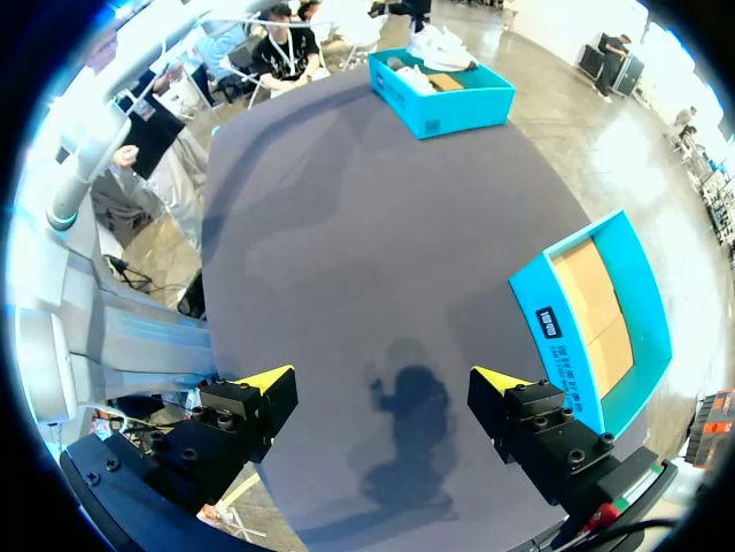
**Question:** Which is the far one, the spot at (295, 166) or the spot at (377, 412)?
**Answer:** the spot at (295, 166)

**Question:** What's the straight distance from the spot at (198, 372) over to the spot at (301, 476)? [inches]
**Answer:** 25 in

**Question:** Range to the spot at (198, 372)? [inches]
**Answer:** 27 in

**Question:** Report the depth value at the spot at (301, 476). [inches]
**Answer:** 14 in

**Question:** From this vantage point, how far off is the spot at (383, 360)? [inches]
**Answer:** 16 in

